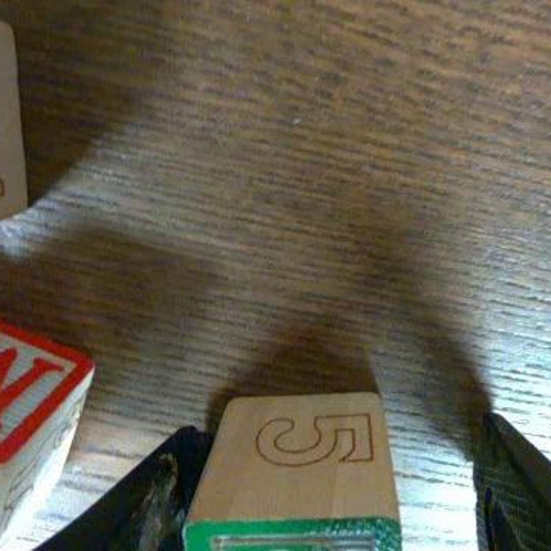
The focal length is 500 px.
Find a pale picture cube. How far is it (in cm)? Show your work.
Pixel: (297, 492)
Endpoints: (204, 472), (392, 472)
Size in the image = 392 - 204 = 188 px
Physical size ≈ 2.9 cm
Distance = focal length * physical size / size in the image = 500 * 2.9 / 188 = 7.7 cm
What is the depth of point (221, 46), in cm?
7.6
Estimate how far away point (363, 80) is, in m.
0.08
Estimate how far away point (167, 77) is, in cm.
7.8
